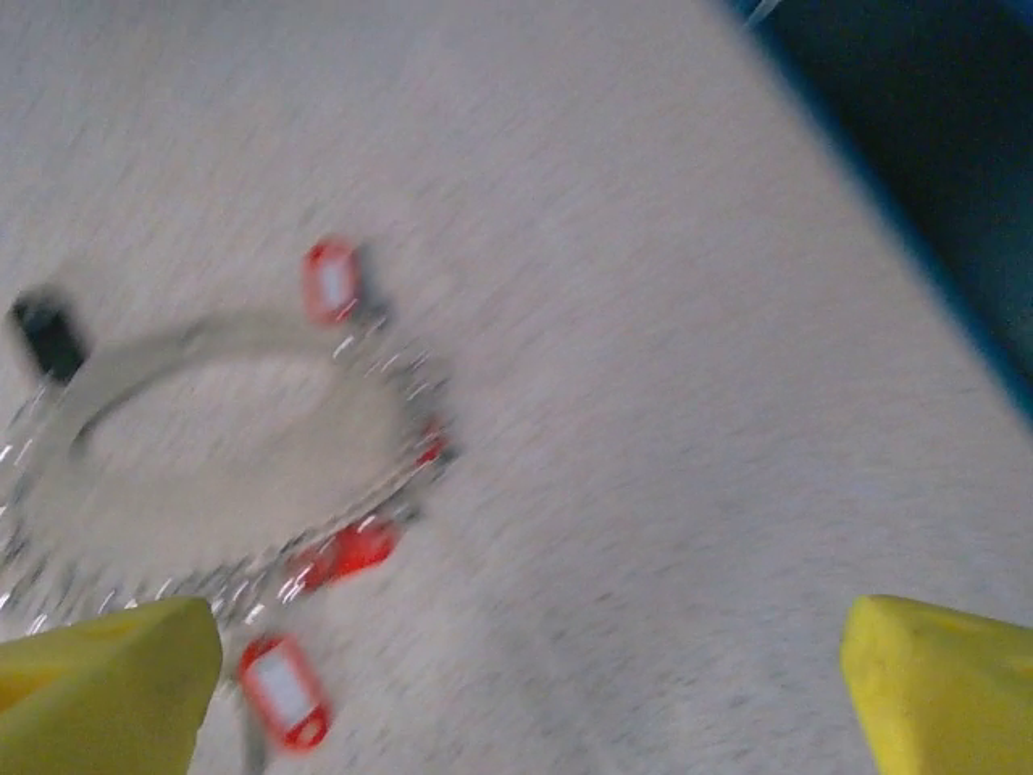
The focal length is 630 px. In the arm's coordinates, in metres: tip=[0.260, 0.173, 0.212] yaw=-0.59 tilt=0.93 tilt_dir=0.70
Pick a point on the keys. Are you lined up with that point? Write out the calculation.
Keys: pixel (330, 278)
Going straight down, the gripper lands at: (363, 658)
Gap right in the image ≈ -0.033 m
Gap up in the image ≈ 0.185 m
Image right, in the arm's axes = (cos(yaw), sin(yaw)) = (cos(-0.59), sin(-0.59)) = (0.831, -0.556)
Image up, in the arm's axes = (-sin(yaw), cos(yaw)) = (0.556, 0.831)
Move = gap right * image right + gap up * image up = -0.033 * (0.831, -0.556) + 0.185 * (0.556, 0.831) = (0.075, 0.172) m
New position = tip + move = (0.260, 0.173) + (0.075, 0.172) = (0.335, 0.345) m
Distance to move = sqrt(0.075^2 + 0.172^2) = 0.188 m
Lined up (within 0.02 m)? 0.188 >= 0.02, so no
